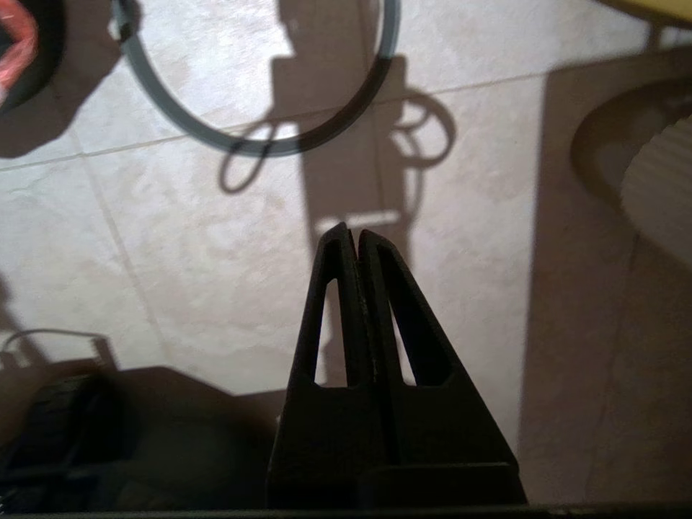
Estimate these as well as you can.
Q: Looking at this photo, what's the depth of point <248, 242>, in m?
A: 0.537 m or so.
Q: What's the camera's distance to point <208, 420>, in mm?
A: 660 mm.
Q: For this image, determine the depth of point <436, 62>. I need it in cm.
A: 45.9 cm or so.
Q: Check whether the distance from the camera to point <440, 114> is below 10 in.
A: no
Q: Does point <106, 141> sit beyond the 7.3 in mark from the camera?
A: yes
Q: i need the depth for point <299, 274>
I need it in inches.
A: 22.2 in, roughly.
